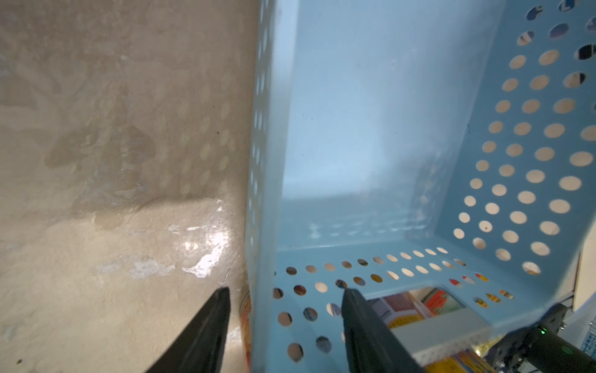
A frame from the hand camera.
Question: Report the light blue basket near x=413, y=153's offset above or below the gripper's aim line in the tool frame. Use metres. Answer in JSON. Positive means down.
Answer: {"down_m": -0.029}

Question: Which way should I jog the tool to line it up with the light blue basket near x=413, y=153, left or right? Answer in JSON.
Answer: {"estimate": "right"}

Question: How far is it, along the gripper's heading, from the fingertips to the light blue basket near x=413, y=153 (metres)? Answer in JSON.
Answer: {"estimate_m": 0.105}

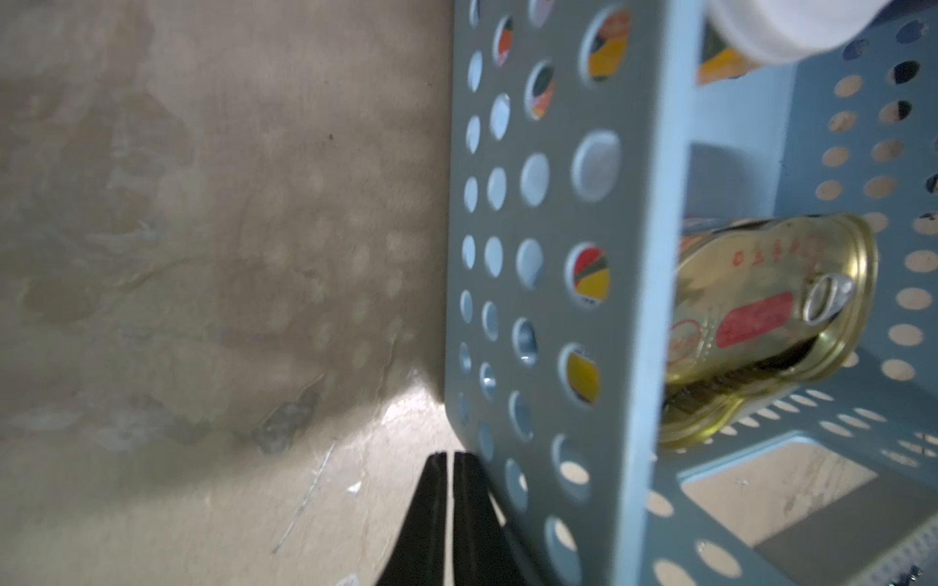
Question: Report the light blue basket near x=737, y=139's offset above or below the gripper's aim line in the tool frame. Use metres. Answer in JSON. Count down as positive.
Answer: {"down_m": -0.076}

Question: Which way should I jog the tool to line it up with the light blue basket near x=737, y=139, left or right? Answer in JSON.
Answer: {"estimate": "right"}

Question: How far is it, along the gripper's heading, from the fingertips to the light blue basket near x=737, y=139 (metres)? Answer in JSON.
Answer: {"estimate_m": 0.112}

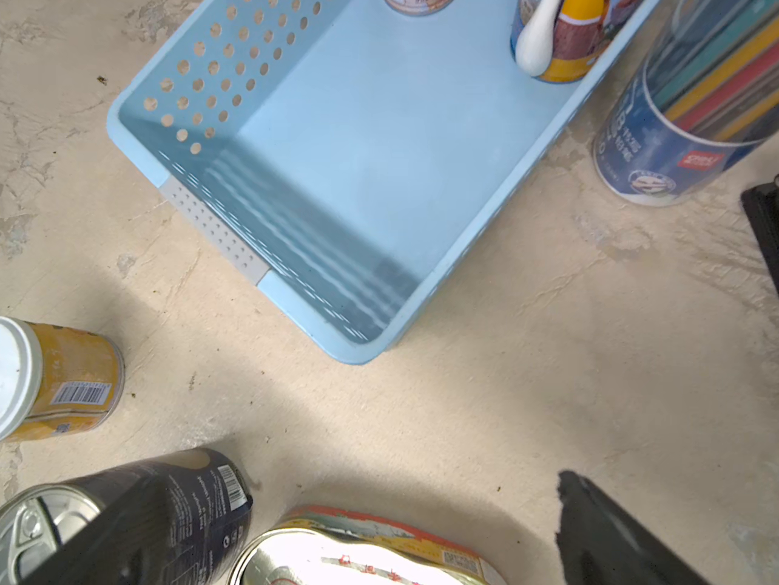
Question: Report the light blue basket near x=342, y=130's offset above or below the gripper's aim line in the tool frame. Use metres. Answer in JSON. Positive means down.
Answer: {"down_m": -0.039}

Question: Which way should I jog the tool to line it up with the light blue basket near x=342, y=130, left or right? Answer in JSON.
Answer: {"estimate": "left"}

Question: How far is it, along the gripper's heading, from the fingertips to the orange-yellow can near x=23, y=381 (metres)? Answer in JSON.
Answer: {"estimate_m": 0.111}

